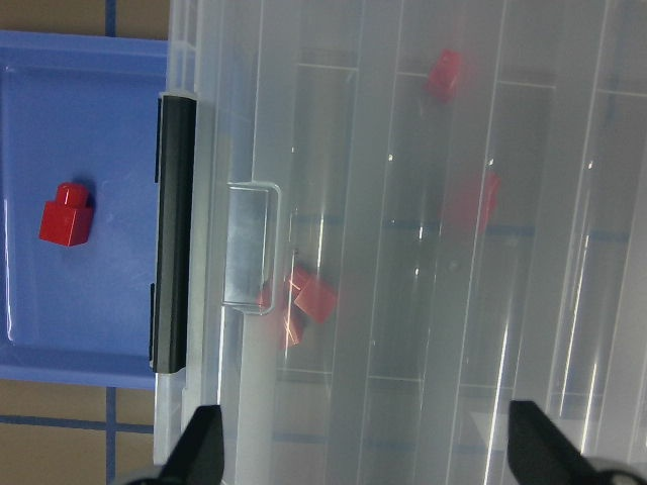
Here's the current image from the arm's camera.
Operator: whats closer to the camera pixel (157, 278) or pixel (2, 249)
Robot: pixel (157, 278)
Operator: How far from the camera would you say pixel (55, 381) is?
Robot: around 466 millimetres
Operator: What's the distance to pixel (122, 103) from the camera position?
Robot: around 448 millimetres
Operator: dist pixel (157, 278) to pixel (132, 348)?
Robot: around 240 millimetres
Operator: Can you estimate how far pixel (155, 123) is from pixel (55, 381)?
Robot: around 276 millimetres
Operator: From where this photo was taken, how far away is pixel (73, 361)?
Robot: around 474 millimetres
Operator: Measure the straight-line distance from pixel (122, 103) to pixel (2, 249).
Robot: around 192 millimetres
